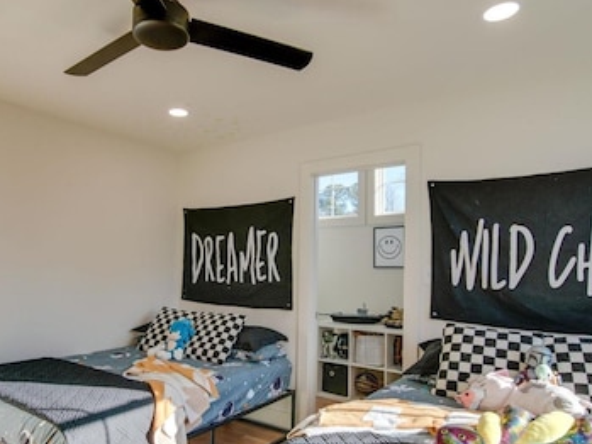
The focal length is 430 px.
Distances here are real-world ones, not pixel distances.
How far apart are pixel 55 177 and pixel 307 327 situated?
2.29 metres

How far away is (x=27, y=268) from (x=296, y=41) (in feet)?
7.79

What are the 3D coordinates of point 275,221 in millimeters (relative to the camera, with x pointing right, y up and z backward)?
(-198, -14, -3652)

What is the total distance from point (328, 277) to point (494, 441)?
3.33m

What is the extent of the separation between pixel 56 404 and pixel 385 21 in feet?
8.04

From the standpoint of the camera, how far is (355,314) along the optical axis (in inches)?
168

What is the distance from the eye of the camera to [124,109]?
3123mm

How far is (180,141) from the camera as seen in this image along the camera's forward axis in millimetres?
3933

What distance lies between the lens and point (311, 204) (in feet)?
11.7

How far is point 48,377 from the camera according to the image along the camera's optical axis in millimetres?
2392

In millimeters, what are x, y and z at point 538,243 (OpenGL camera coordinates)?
(1350, -146, -2696)

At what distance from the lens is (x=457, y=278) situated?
2888 mm

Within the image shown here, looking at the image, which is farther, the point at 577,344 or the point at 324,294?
the point at 324,294

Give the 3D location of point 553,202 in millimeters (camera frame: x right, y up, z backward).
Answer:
(1415, 83, -2697)

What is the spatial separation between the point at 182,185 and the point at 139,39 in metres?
2.70

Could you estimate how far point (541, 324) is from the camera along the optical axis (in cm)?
261

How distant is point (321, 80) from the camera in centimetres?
281

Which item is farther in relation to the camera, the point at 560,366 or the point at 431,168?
the point at 431,168

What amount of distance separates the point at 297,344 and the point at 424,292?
1080mm

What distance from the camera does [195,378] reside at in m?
2.56

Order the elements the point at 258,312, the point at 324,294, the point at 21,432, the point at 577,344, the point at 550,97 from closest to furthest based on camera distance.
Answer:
the point at 21,432 → the point at 577,344 → the point at 550,97 → the point at 258,312 → the point at 324,294

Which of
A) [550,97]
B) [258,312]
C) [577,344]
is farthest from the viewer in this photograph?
[258,312]

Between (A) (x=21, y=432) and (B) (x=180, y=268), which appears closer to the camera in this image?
(A) (x=21, y=432)
